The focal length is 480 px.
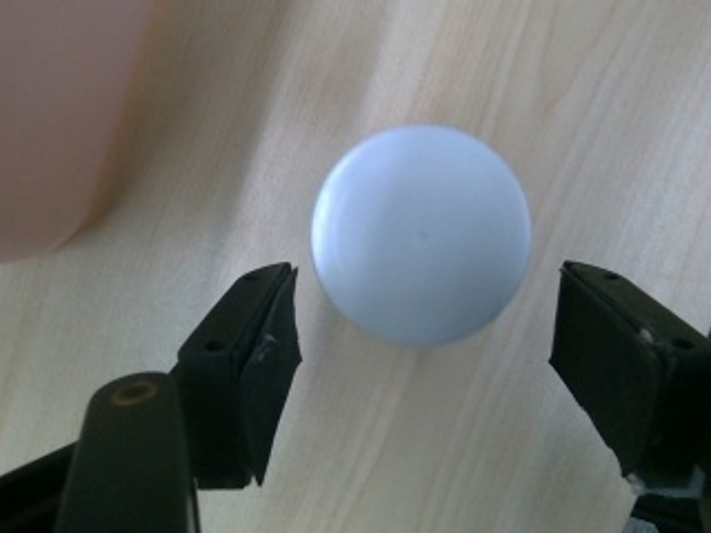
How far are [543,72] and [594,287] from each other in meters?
0.080

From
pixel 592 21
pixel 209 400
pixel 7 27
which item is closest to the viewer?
pixel 209 400

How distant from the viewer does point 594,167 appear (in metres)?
0.141

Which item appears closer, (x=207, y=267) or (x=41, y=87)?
(x=41, y=87)

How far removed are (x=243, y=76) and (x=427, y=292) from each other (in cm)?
9.0

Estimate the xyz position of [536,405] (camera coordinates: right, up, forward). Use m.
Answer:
(0.057, -0.044, 0.148)

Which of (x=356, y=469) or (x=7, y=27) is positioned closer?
(x=7, y=27)

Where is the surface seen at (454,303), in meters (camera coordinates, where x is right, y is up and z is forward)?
(0.018, -0.007, 0.089)

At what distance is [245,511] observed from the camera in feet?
0.500

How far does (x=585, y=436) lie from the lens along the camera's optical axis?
0.149m

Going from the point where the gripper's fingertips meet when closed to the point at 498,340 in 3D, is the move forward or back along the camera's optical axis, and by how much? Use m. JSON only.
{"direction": "forward", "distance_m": 0.033}

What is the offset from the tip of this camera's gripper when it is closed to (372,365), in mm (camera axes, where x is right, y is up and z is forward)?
(-10, -23, 35)

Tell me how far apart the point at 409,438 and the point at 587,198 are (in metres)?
0.091

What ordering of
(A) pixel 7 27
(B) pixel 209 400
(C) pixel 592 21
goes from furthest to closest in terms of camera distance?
(C) pixel 592 21 > (A) pixel 7 27 > (B) pixel 209 400

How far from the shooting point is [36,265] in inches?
5.70

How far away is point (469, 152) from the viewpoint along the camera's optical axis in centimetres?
8.5

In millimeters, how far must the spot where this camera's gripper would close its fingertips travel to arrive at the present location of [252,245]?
57

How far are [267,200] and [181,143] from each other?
0.029 m

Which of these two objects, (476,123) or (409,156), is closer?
(409,156)

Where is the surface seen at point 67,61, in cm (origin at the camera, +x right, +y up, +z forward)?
(-6.4, 4.6, 11.1)

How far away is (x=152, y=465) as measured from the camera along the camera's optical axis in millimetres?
54

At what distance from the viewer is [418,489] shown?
151 mm

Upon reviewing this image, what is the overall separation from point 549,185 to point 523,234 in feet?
0.211

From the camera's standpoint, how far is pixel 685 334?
6.9 centimetres

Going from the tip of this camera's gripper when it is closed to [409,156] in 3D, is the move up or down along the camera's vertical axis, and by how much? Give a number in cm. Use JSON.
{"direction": "up", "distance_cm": 2.7}

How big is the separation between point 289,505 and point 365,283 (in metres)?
0.099

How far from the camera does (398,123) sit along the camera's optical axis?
14.0cm
